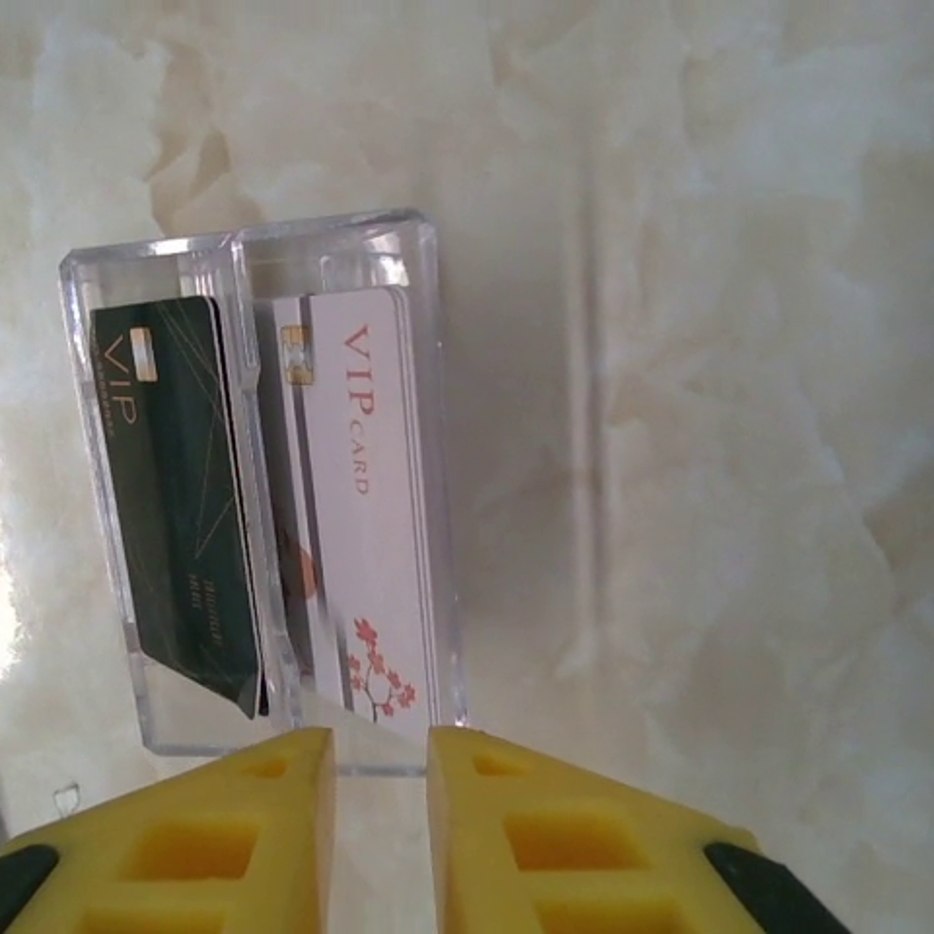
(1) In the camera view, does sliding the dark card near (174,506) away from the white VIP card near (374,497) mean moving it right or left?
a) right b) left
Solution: b
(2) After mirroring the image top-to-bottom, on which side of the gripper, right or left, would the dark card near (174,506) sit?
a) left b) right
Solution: a
